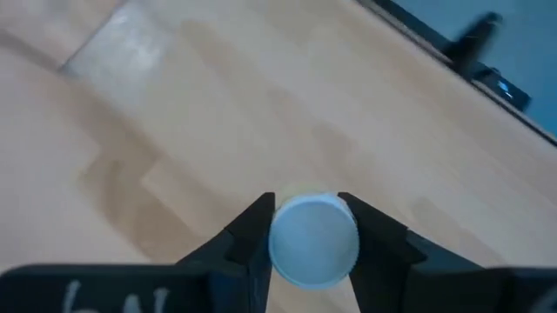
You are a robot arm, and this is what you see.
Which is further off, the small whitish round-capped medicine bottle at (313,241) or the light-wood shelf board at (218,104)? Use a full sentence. Measured from the camera, the farther of the small whitish round-capped medicine bottle at (313,241) and the light-wood shelf board at (218,104) is the light-wood shelf board.
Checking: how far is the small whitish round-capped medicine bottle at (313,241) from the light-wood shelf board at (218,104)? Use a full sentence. The segment joining the small whitish round-capped medicine bottle at (313,241) and the light-wood shelf board at (218,104) has a length of 17.0 cm.
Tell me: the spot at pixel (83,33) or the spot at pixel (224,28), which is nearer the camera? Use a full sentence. Between the spot at pixel (83,33) and the spot at pixel (224,28), the one that comes first in depth is the spot at pixel (224,28).
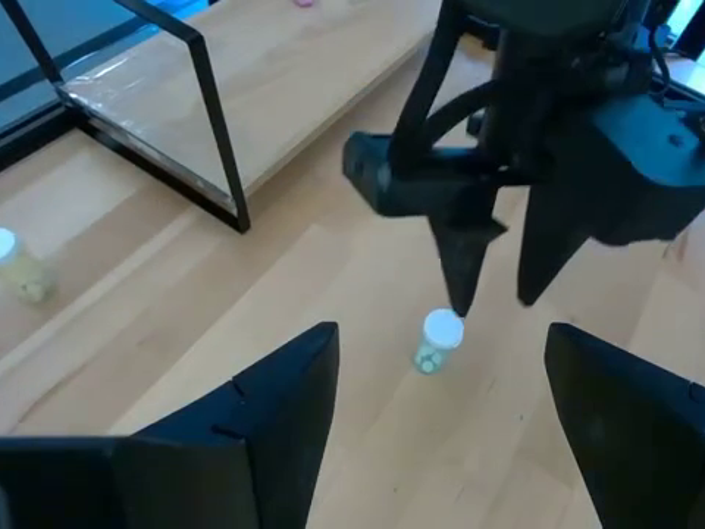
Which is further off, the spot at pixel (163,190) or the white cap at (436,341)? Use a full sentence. Measured from the camera, the farther of the spot at pixel (163,190) and the white cap at (436,341) is the spot at pixel (163,190).
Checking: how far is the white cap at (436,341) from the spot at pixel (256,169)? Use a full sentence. The segment joining the white cap at (436,341) and the spot at pixel (256,169) has a length of 20.4 cm.
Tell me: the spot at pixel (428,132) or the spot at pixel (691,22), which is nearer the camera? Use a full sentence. Between the spot at pixel (428,132) and the spot at pixel (691,22), the one that comes first in depth is the spot at pixel (428,132).
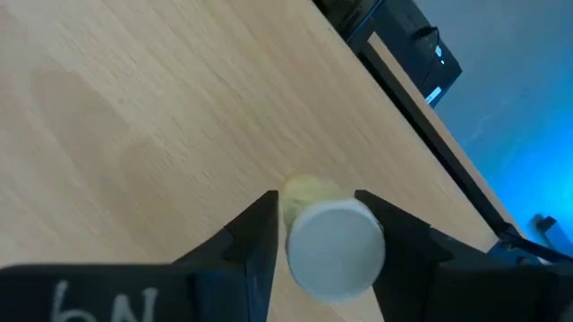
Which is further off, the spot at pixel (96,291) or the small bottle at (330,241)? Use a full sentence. Measured from the camera, the farther of the spot at pixel (96,291) and the small bottle at (330,241) is the small bottle at (330,241).
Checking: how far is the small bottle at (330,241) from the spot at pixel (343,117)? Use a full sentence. The segment joining the small bottle at (330,241) and the spot at pixel (343,117) has a length of 7.4 cm.
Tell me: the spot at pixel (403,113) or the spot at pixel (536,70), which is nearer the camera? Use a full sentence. Between the spot at pixel (403,113) and the spot at pixel (536,70), the one that comes first in depth is the spot at pixel (403,113).
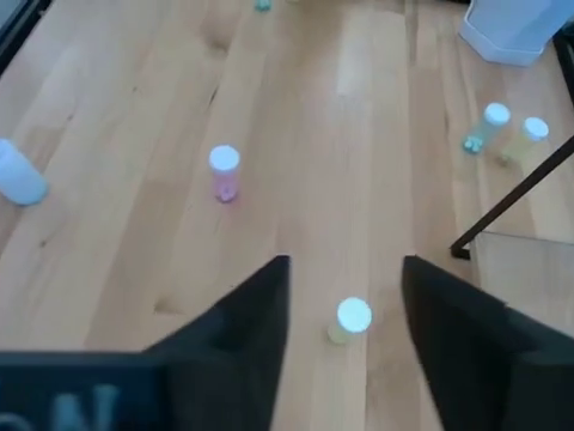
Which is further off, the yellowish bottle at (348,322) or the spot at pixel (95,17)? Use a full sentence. Measured from the camera, the farther of the yellowish bottle at (348,322) and the spot at pixel (95,17) is the spot at pixel (95,17).
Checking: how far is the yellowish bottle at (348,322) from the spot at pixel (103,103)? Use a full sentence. The segment joining the yellowish bottle at (348,322) and the spot at pixel (103,103) has a length of 35.7 cm.
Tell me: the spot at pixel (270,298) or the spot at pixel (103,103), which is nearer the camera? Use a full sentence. Between the spot at pixel (270,298) and the spot at pixel (103,103), the one that comes first in depth is the spot at pixel (270,298).
